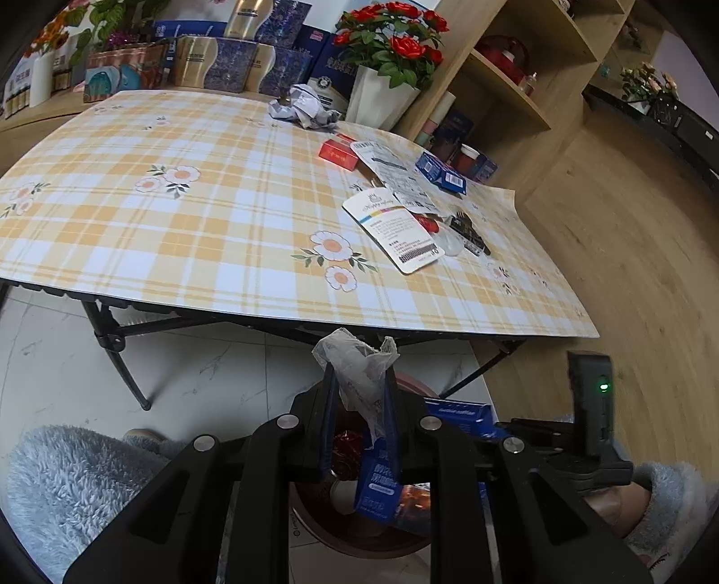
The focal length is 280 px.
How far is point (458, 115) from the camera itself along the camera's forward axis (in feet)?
2.741

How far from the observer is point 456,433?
0.070 m

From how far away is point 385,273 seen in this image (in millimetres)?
250

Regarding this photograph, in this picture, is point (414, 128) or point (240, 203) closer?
point (240, 203)

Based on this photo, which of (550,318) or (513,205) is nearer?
(550,318)

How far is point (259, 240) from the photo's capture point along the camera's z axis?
20.7cm

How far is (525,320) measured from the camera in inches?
12.99

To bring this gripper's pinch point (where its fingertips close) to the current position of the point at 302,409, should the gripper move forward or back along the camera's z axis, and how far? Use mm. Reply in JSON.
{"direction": "back", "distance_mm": 44}

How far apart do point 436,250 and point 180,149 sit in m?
0.322

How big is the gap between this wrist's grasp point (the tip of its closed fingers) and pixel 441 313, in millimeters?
144

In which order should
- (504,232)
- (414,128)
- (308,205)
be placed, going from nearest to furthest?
(308,205)
(504,232)
(414,128)

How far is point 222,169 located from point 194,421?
52.2 centimetres

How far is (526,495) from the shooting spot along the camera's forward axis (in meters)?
0.043

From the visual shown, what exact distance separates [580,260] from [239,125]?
0.949 m

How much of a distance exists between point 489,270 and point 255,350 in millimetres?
573

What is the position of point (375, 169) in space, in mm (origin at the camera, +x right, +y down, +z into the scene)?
(24, -175, 347)

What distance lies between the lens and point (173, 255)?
0.160m

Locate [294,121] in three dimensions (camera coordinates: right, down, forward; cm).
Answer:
(-12.0, -33.6, 43.9)

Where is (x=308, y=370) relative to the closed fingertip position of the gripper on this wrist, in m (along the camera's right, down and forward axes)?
(-0.128, 0.154, 0.575)

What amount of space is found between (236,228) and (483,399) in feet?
3.235

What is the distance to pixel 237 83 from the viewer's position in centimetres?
54.5

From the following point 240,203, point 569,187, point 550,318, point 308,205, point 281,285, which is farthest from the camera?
point 569,187

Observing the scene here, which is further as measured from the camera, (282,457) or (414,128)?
(414,128)

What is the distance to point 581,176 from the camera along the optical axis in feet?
2.080

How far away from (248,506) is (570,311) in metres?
0.667

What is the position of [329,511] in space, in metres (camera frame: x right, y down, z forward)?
(-0.047, 0.358, 0.364)

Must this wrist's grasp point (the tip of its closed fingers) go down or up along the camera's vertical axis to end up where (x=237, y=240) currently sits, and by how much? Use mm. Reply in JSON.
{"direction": "up", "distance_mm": 80}
